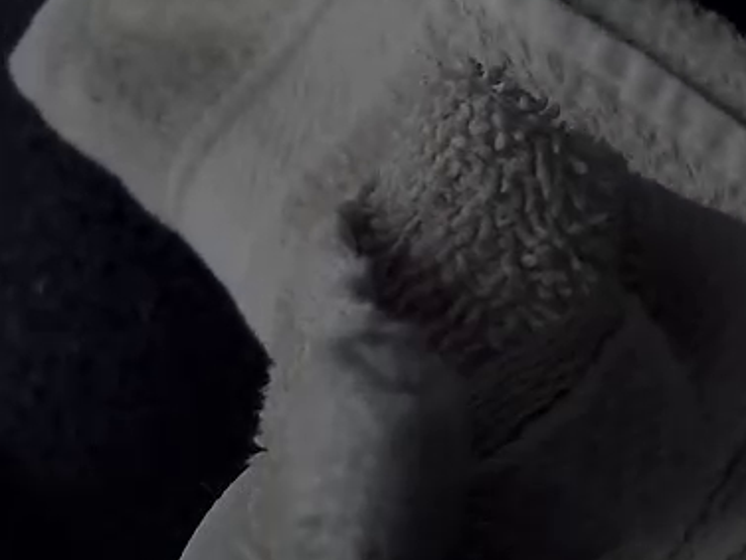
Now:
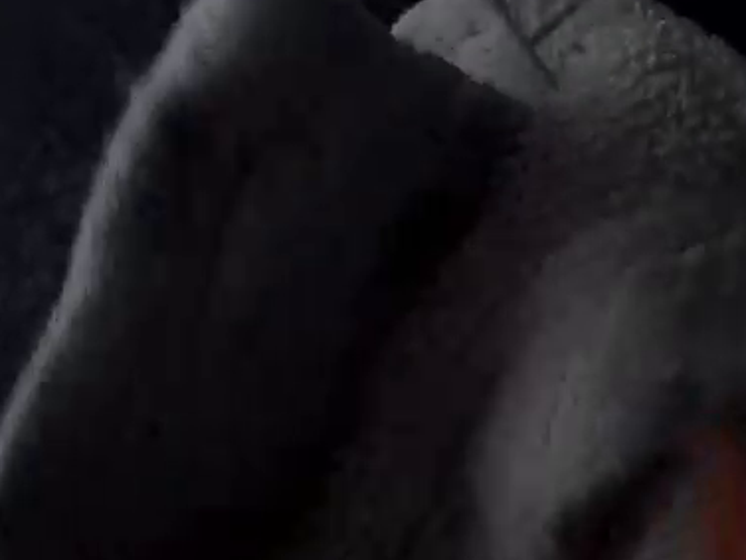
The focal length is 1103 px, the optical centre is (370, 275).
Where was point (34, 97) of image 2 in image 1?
out of view
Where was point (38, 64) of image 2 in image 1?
out of view
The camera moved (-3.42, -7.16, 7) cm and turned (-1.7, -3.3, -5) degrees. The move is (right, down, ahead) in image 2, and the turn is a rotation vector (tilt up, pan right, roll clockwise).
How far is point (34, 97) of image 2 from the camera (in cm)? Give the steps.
In image 1: out of view, so can't triangulate
Depth ~ 30.5 cm
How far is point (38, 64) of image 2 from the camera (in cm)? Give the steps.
In image 1: out of view, so can't triangulate
Depth ~ 30.7 cm
